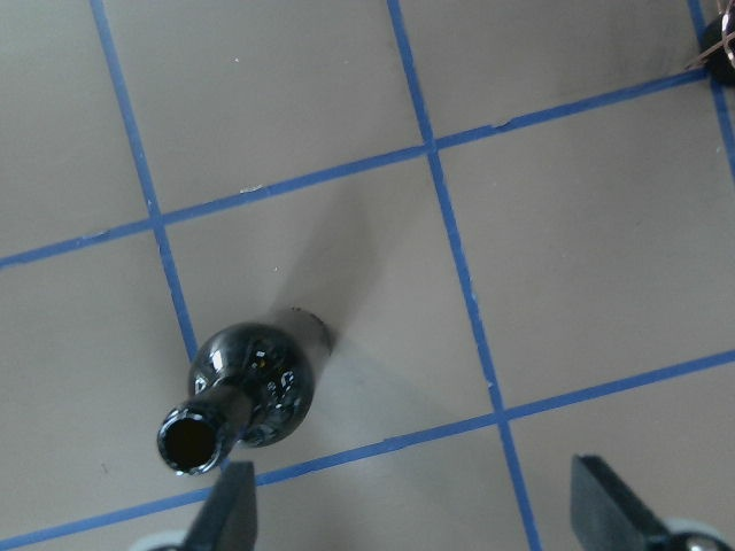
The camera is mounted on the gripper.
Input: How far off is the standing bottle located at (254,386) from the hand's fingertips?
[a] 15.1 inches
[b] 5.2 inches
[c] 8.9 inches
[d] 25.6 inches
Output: [b] 5.2 inches
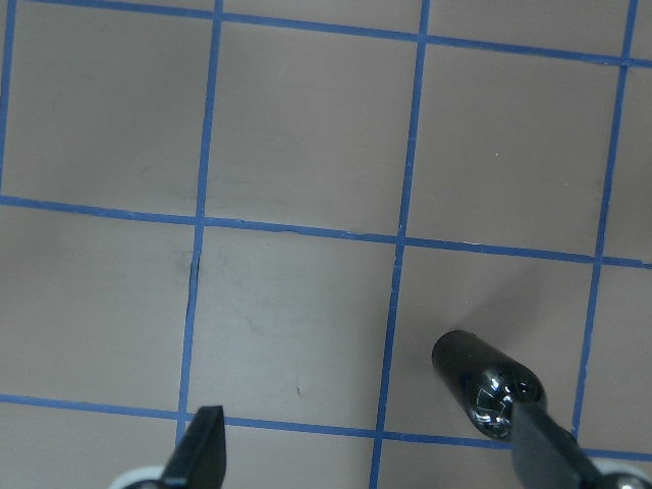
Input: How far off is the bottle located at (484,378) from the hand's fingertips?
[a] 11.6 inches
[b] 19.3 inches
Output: [a] 11.6 inches
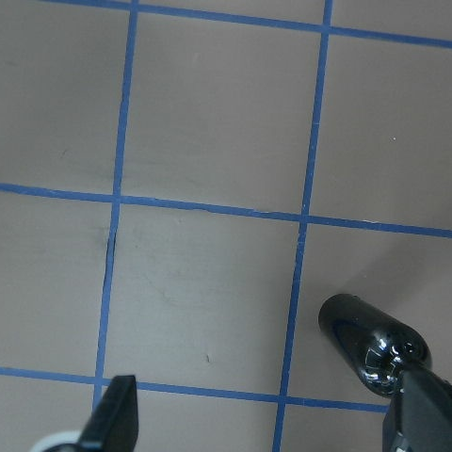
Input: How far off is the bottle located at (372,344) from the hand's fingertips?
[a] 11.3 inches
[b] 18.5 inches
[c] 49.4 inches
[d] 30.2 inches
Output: [a] 11.3 inches
